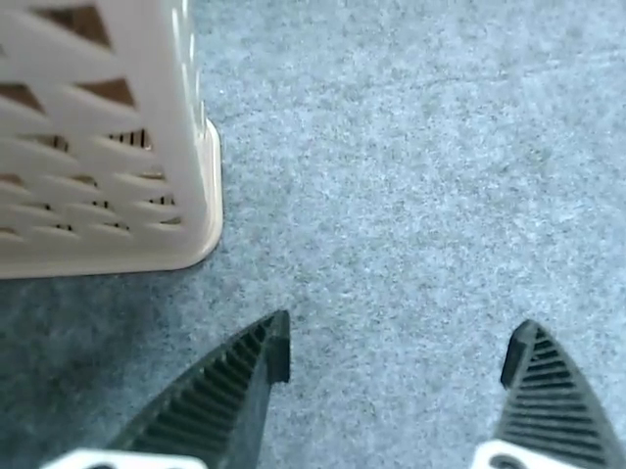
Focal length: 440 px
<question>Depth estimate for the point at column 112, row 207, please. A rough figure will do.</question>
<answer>approximately 5 in</answer>
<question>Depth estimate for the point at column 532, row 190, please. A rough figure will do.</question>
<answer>approximately 8 in</answer>
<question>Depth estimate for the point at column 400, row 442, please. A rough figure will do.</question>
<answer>approximately 6 in</answer>
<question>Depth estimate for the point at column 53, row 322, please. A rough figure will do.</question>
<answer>approximately 6 in</answer>
